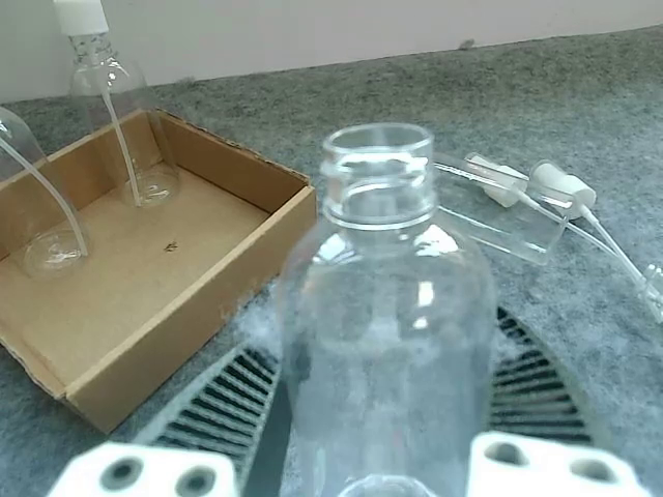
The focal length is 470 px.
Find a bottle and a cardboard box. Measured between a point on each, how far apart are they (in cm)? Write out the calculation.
Bottle: at (111, 93), depth ≈ 25.7 cm
Cardboard box: at (99, 333), depth ≈ 24.1 cm
Difference across the image ≈ 12.9 cm
Depth difference = 25.7 − 24.1 = 1.6 cm
Total distance = √(difference across the image² + depth difference²) = √(12.9² + 1.6²) = 13.0 cm
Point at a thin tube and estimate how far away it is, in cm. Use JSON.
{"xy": [5, 145], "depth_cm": 22.3}
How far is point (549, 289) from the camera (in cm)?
25.3
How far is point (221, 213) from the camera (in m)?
0.30
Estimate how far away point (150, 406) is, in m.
0.21
